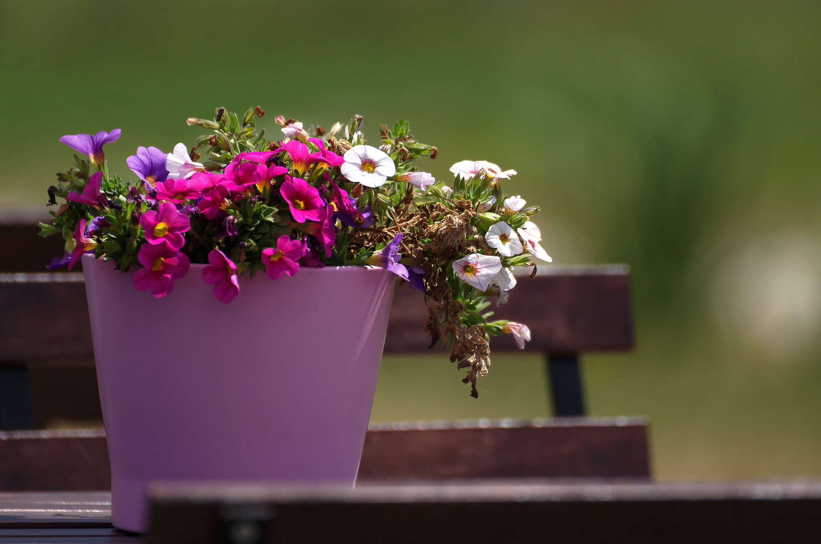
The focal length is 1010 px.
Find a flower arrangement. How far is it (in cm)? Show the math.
Pixel: (307, 218)
Edges: (49, 189), (549, 259)
Size in pixels = sqrt((549 - 49)**2 + (259 - 189)**2) = 505 px
Real size ~ 24.7 cm
Distance = focal length * real size / size in pixels = 1010 * 24.7 / 505 = 49.4 cm
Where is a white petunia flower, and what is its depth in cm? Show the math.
Pixel: (478, 167)
Edges: (451, 166), (515, 173)
Size in pixels = sqrt((515 - 451)**2 + (173 - 166)**2) = 64 px
Real size ~ 3.3 cm
Distance = focal length * real size / size in pixels = 1010 * 3.3 / 64 = 52.1 cm
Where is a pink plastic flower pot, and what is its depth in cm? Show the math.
Pixel: (235, 377)
Edges: (102, 402), (380, 350)
Size in pixels = sqrt((380 - 102)**2 + (402 - 350)**2) = 283 px
Real size ~ 13.5 cm
Distance = focal length * real size / size in pixels = 1010 * 13.5 / 283 = 48.2 cm
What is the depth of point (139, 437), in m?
0.485
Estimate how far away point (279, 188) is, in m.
0.478
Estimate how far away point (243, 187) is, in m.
0.464
